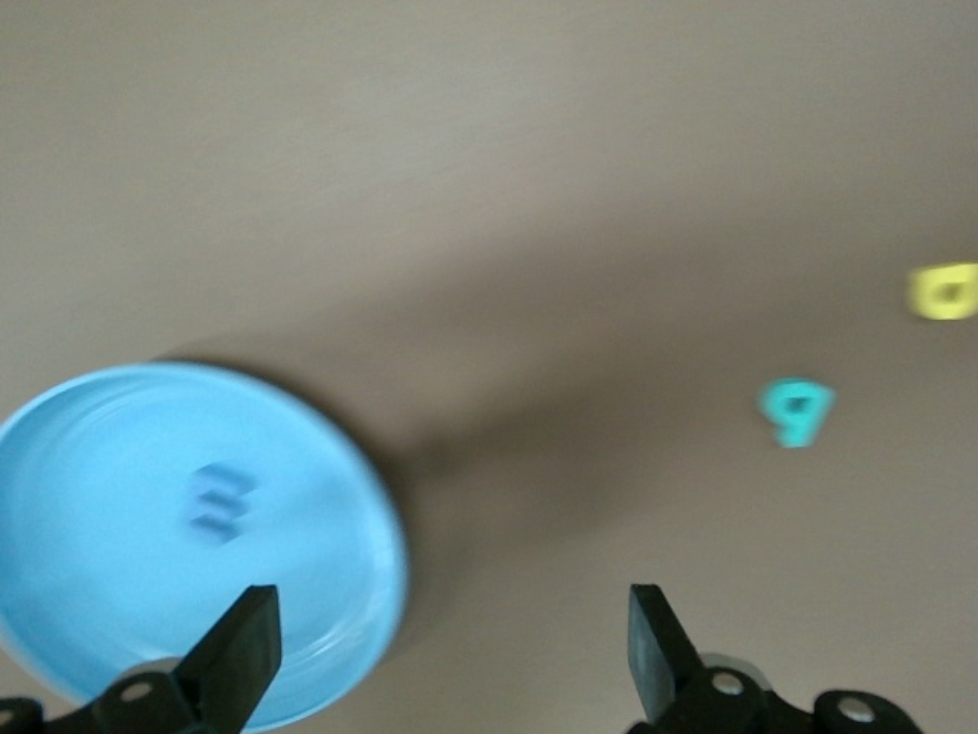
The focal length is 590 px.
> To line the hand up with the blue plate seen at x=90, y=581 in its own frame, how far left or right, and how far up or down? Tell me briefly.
The gripper should go 7.5 inches left and 2.1 inches down.
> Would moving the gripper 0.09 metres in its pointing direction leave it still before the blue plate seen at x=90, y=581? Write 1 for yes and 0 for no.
1
